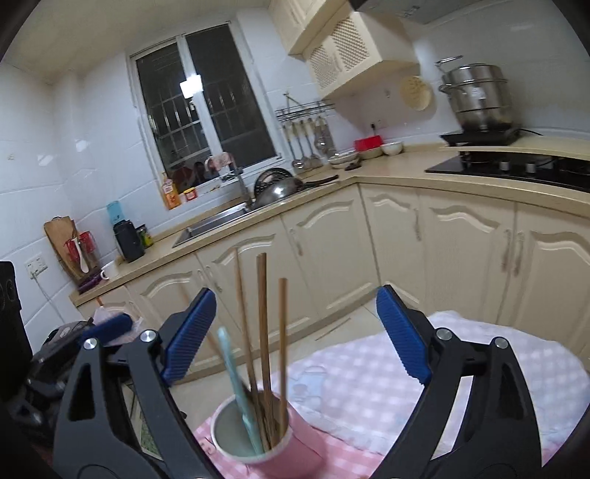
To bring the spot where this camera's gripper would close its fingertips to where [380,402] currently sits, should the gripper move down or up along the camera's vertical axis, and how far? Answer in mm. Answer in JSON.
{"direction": "down", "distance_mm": 176}

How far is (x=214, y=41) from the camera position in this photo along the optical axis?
126.5 cm

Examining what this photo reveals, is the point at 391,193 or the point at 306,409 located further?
the point at 391,193

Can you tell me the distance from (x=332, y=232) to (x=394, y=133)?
901 mm

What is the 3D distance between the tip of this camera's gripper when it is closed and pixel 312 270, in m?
1.037

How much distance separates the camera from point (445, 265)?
74.4cm

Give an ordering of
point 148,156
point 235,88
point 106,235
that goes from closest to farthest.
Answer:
point 106,235, point 148,156, point 235,88

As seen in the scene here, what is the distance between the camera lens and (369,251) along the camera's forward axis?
1.253 metres

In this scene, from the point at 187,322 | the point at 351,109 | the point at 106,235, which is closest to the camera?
the point at 187,322

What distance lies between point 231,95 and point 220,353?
67.54 inches

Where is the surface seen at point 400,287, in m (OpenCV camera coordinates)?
(0.569, 0.333, 1.130)

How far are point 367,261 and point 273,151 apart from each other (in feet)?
3.332

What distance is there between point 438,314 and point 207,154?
160.6 centimetres

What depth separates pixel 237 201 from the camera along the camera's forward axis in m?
1.498

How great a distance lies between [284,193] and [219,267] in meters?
0.490

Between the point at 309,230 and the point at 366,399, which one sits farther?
the point at 309,230

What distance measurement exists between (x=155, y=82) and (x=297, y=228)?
1.537 metres

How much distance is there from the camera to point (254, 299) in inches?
42.38

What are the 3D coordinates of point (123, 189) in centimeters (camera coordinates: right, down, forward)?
(-117.9, -25.1, 120.4)

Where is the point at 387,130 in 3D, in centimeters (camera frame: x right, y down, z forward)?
(65.5, -70.4, 146.4)

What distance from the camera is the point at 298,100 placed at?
149.7 cm

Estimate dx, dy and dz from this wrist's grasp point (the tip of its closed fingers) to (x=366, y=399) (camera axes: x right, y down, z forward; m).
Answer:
(0.085, 0.177, 0.083)

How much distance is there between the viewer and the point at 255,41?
4.247 ft

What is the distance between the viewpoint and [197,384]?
3.409ft

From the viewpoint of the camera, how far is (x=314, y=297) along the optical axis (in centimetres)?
119.1

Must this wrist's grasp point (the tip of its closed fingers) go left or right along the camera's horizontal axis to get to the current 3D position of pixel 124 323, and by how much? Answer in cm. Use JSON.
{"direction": "left", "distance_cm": 14.4}

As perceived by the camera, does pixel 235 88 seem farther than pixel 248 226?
Yes
